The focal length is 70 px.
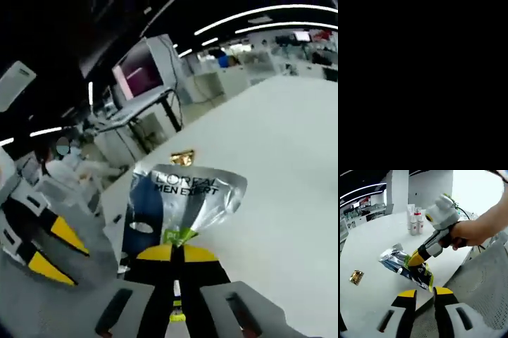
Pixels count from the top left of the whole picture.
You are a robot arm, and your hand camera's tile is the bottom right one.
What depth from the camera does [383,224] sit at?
0.61 m

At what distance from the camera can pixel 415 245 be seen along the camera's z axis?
36.5 cm

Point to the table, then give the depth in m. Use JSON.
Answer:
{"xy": [372, 250], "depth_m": 0.315}

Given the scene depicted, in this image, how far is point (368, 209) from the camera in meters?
2.15

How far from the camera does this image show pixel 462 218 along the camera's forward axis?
113.8cm

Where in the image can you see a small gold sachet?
(356, 276)

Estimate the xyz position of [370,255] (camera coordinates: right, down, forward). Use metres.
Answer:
(-0.260, 0.006, 0.288)

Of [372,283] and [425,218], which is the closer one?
[372,283]

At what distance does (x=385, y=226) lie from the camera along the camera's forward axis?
1.829ft

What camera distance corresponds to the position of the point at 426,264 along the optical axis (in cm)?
21.9

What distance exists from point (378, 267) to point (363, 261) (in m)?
0.10

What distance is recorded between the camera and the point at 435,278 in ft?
0.78

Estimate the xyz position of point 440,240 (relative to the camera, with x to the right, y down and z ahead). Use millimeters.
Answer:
(37, -30, 158)

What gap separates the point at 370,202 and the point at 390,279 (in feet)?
17.79

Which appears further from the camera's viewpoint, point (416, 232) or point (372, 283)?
point (416, 232)

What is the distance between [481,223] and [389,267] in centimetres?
23.7

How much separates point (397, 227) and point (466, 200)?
2483 millimetres

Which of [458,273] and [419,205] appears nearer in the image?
[458,273]

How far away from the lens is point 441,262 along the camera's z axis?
0.29 m
